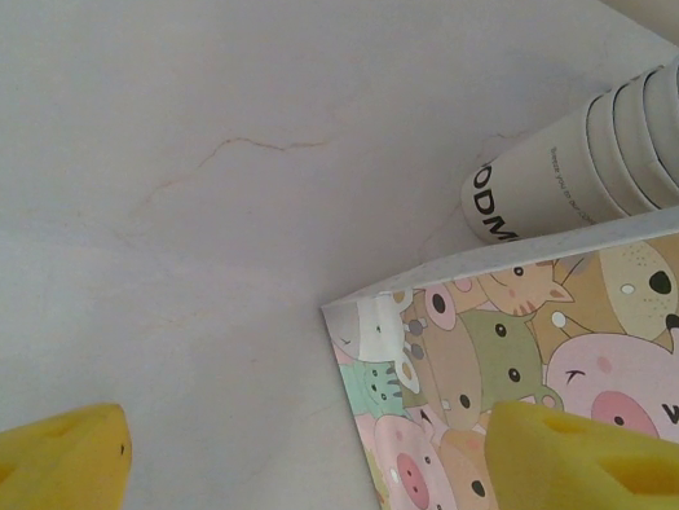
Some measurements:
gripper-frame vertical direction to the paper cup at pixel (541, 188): down
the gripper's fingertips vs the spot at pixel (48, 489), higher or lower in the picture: higher
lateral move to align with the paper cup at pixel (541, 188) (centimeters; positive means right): 15.3
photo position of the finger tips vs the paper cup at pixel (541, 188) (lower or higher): lower
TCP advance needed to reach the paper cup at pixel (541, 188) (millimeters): 241
